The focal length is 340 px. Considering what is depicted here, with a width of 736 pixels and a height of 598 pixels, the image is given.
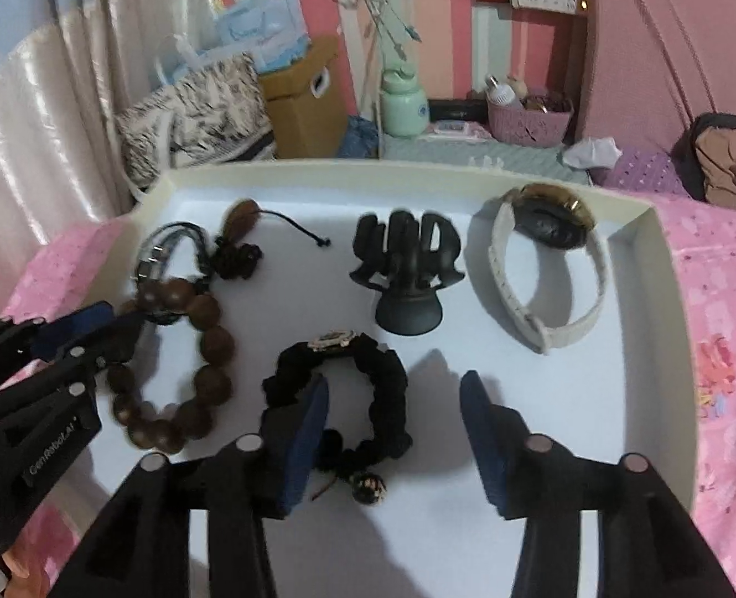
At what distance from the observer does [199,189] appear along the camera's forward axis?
0.22m

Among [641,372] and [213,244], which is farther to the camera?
[213,244]

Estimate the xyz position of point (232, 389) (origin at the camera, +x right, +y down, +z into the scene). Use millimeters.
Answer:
(-67, 45, 155)

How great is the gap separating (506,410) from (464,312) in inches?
2.89

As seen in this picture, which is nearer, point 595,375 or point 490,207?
point 595,375

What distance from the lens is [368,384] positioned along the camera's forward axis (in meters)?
0.15

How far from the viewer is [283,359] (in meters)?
0.15

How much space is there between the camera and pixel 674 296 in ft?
0.36

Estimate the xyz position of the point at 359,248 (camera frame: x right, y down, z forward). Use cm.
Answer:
(-0.3, -2.0, 13.5)

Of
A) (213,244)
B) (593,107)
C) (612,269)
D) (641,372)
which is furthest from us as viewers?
(593,107)

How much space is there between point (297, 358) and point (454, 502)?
3.51 inches

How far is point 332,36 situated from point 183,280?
0.72 meters

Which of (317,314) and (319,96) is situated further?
(319,96)

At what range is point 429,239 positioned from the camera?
5.18 inches

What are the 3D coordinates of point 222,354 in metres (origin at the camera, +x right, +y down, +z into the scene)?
(-0.070, 0.027, 0.153)

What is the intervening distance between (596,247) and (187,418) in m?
0.20

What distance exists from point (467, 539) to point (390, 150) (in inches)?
29.03

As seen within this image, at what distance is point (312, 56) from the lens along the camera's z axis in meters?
0.52

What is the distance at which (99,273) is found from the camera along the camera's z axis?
17.5 centimetres

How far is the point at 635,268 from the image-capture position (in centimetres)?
14.1

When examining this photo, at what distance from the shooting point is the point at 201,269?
18.3 centimetres

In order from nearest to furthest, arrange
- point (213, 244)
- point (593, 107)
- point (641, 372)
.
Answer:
point (641, 372) < point (213, 244) < point (593, 107)

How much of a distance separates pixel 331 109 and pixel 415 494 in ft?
2.46
